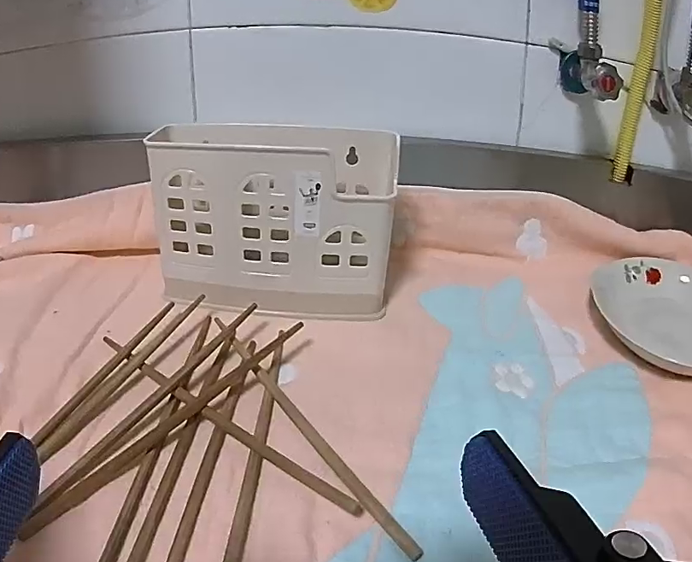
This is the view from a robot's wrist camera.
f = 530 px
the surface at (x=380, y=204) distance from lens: 39 centimeters
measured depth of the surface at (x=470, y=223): 52 centimeters
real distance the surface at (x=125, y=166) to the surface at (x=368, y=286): 28 centimeters
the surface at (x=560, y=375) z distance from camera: 39 centimeters
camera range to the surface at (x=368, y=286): 42 centimeters
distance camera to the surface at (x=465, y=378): 38 centimeters
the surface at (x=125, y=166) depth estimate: 49 centimeters
